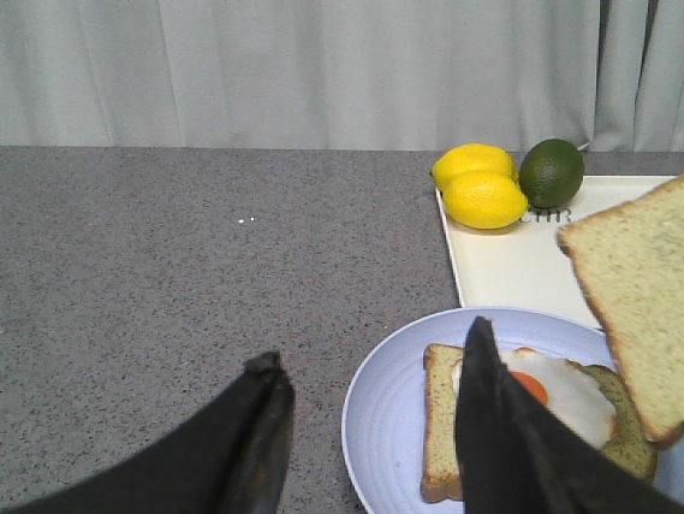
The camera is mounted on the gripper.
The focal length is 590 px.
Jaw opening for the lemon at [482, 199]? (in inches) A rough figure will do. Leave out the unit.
2
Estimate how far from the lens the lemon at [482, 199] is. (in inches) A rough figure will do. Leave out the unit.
22
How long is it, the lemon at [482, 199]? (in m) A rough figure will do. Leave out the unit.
0.08
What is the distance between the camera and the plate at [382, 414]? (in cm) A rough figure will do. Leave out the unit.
39
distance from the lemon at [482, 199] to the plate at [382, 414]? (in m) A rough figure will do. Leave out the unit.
0.26
